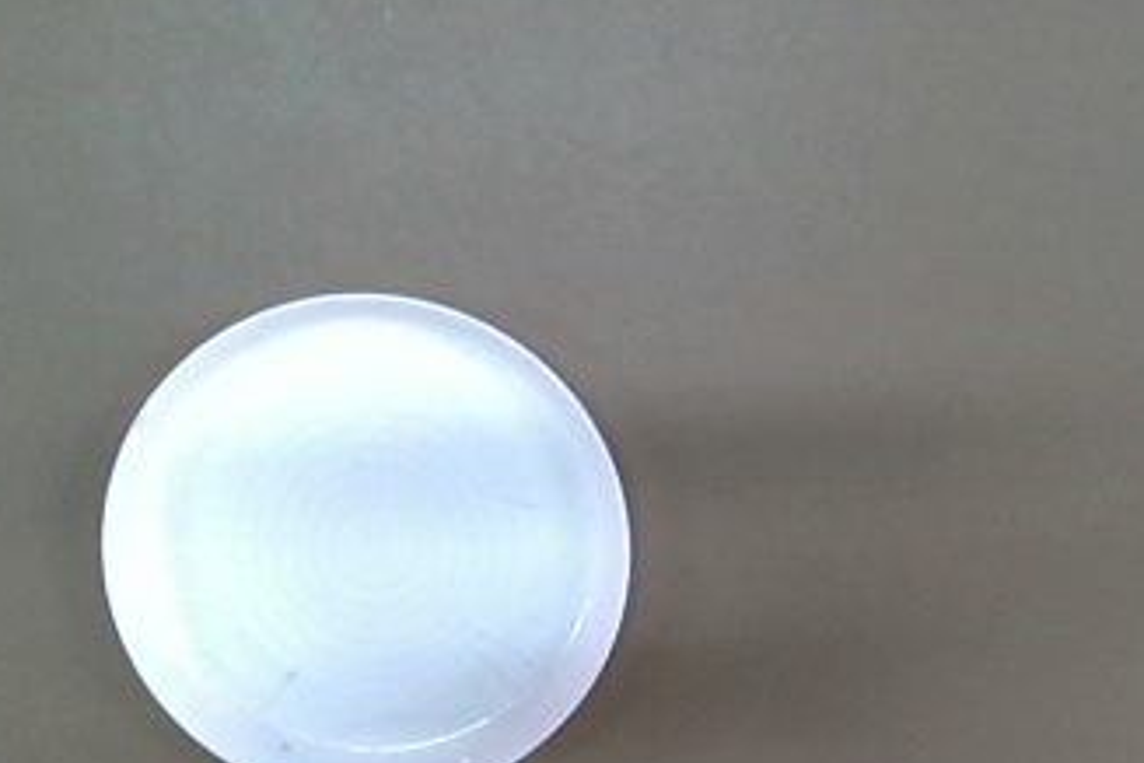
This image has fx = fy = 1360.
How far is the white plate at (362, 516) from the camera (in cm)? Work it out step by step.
True size ≈ 18.4 cm
Edges: (103, 547), (627, 547)
Size in the image = 627 - 103 = 524 px
Depth = focal length * true size / size in the image = 1360 * 18.4 / 524 = 47.8 cm
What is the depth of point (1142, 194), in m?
0.485
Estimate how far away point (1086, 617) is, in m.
0.517
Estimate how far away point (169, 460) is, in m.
0.473
